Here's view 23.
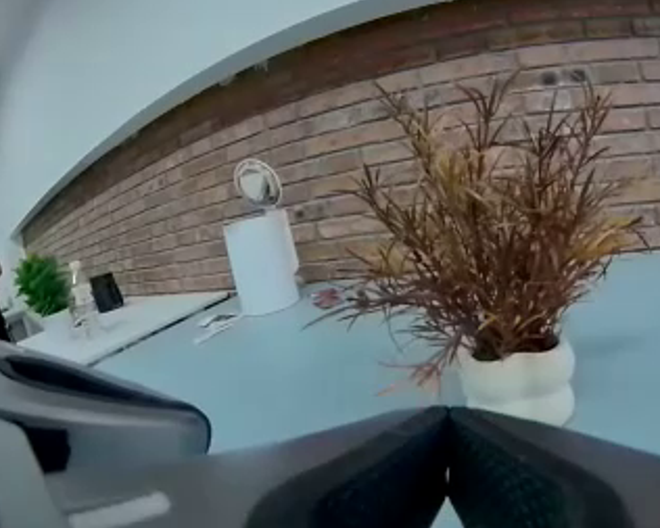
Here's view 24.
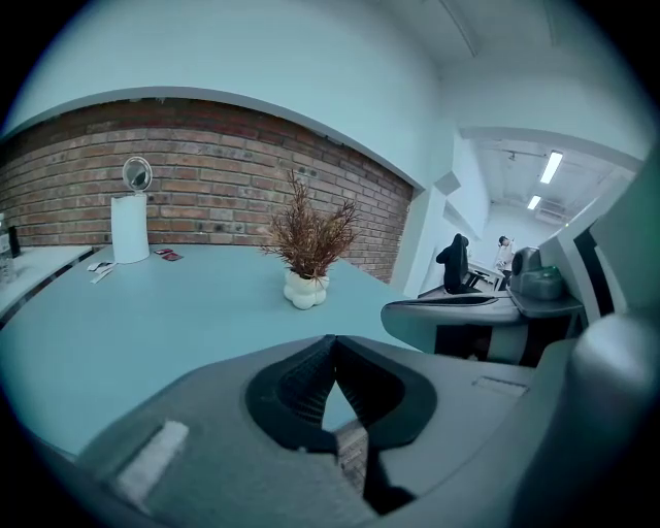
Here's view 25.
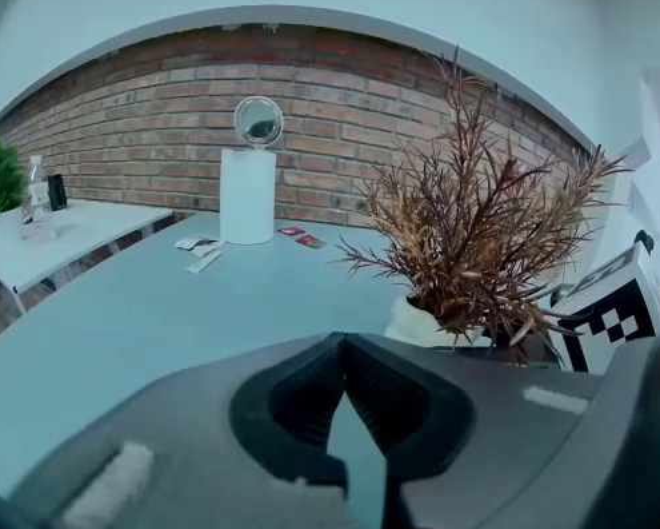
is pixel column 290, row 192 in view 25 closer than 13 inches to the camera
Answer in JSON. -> {"answer": false}
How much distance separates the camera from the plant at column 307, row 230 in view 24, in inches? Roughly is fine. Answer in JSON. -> {"answer_in": 11}
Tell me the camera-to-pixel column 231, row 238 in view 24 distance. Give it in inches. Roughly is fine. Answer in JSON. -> {"answer_in": 26}
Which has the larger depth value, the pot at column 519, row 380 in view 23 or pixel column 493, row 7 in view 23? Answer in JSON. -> {"answer": "pixel column 493, row 7 in view 23"}
